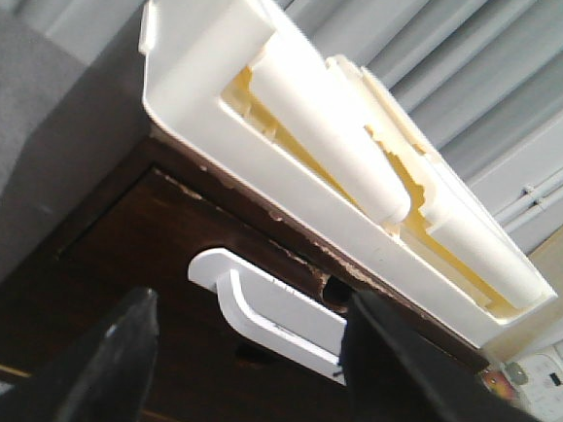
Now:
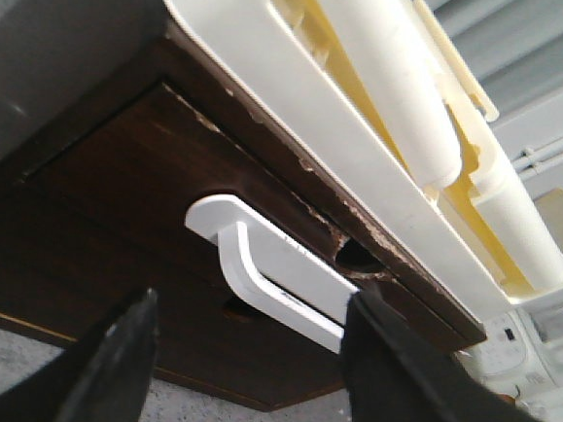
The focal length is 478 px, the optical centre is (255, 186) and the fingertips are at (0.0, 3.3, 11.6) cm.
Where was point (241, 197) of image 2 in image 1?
[230, 249]
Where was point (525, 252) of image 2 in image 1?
[491, 271]
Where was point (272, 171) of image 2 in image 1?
[250, 224]
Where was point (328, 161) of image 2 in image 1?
[294, 211]
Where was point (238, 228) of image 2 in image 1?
[231, 275]
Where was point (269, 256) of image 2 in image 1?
[262, 298]
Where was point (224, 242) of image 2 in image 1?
[221, 289]
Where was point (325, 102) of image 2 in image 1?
[279, 166]
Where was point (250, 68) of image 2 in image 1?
[216, 149]
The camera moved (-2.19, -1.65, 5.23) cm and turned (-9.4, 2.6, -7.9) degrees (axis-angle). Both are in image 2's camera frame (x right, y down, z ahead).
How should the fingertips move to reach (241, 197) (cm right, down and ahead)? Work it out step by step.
In image 1: (230, 249)
Lens distortion: small
Corrected for the turn = (230, 249) rotated by (9.4, -2.6, 7.9) degrees = (205, 165)
Parallax in x = 205 − 241 = -36 px
Pixels from centre = 205 − 255 = -50 px
Depth = (focal length × move right − pixels from centre × move ahead) / parallax = (478 × (-2.19) − (-50) × 5.23) / (-36) = (-1046.82 − (-261.5)) / (-36) = -785.32 / (-36) = 21.8 cm
Right of the camera = (x − centre x) × depth / focal length = (241 − 255) × 21.8 / 478 = -0.6 cm
Down from the camera = (y − centre y) × depth / focal length = (197 − 186) × 21.8 / 478 = 0.5 cm
Offset = (right, down, depth) − fingertips = (-0.6, 0.5, 21.8) − (0.0, 3.3, 11.6) = (-0.6, -2.8, 10.2) cm
Between the fingers? no
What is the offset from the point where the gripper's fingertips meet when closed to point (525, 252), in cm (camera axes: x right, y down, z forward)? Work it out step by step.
In image 1: (491, 271)
Lens distortion: small
Corrected for the turn = (491, 271) rotated by (9.4, -2.6, 7.9) degrees = (452, 220)
Parallax in x = 452 − 525 = -73 px
Pixels from centre = 452 − 255 = 197 px
Depth = (focal length × move right − pixels from centre × move ahead) / parallax = (478 × (-2.19) − 197 × 5.23) / (-73) = (-1046.82 − 1030.31) / (-73) = -2077.13 / (-73) = 28.5 cm
Right of the camera ≈ 15.9 cm
Down from the camera ≈ 3.9 cm
Offset = (right, down, depth) − fingertips = (15.9, 3.9, 28.5) − (0.0, 3.3, 11.6) = (15.9, 0.6, 16.9) cm
Between the fingers? no
